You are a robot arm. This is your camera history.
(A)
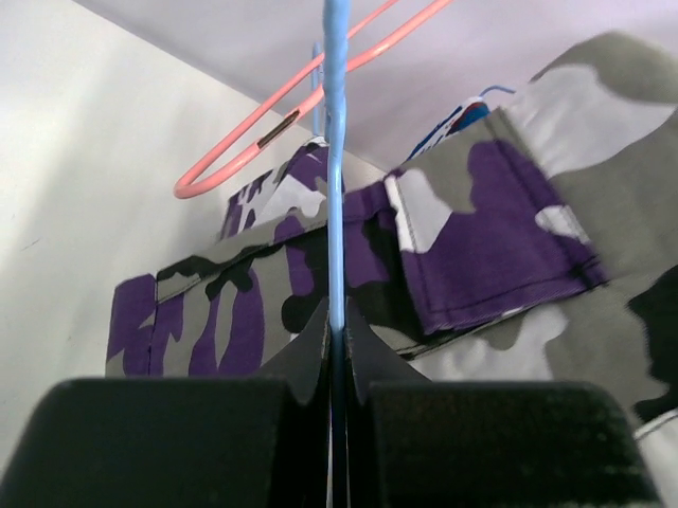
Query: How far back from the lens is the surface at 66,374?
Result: 14.0 in.
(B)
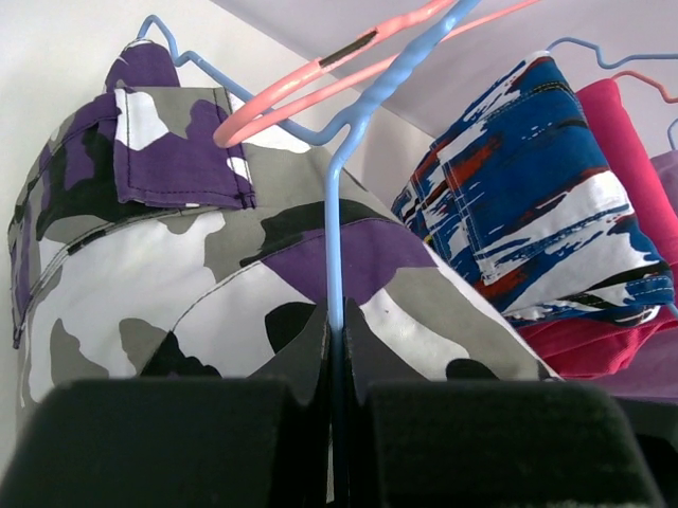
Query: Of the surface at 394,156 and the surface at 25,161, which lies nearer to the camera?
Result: The surface at 25,161.
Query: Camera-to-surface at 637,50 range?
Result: 21.6 in.
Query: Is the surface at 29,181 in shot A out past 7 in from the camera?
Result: Yep.
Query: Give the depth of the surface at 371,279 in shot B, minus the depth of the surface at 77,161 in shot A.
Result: -10.1 in.
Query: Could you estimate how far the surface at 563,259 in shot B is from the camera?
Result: 12.8 in.
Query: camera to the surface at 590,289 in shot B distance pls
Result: 12.2 in.
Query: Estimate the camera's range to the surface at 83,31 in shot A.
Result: 19.8 in.
